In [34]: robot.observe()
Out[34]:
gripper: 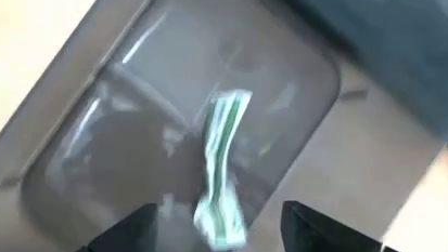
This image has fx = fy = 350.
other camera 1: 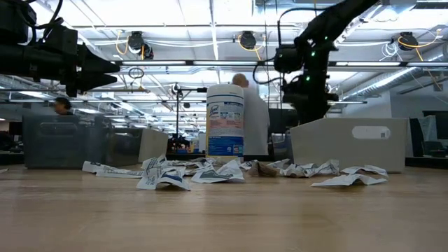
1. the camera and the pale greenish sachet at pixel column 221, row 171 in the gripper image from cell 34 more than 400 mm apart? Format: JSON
{"answer": false}
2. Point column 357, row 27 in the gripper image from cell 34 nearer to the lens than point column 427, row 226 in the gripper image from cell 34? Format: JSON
{"answer": true}
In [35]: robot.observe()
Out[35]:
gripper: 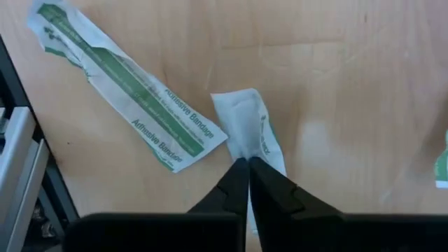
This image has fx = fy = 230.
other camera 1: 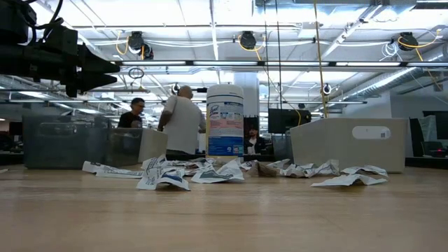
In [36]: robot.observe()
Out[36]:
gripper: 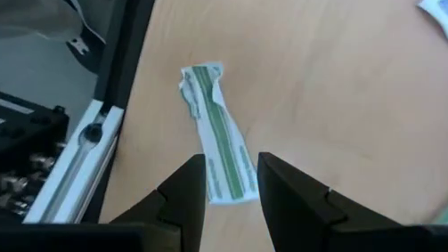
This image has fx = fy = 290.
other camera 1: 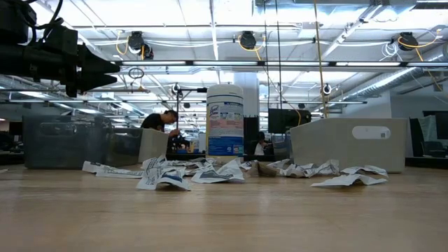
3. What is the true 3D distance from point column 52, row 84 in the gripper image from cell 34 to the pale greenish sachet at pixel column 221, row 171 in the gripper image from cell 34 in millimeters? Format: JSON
{"answer_mm": 101}
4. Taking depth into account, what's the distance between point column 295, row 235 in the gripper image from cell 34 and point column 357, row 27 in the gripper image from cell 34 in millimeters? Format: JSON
{"answer_mm": 134}
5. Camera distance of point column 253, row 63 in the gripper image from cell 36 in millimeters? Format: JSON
{"answer_mm": 143}
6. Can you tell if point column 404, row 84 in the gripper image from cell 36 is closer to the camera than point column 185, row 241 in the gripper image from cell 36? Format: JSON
{"answer": false}
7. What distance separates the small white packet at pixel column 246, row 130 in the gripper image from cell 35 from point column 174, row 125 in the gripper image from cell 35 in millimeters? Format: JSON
{"answer_mm": 32}
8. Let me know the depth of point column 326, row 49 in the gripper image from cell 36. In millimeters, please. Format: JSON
{"answer_mm": 140}
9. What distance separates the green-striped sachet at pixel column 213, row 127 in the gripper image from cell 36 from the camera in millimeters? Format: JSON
{"answer_mm": 152}
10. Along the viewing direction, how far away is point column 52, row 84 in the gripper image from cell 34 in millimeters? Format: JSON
{"answer_mm": 175}
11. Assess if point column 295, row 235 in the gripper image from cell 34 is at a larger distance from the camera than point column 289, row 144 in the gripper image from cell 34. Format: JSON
{"answer": false}
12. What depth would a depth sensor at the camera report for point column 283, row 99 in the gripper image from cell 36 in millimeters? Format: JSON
{"answer_mm": 148}
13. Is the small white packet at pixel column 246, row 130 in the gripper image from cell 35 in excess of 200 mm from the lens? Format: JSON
{"answer": false}
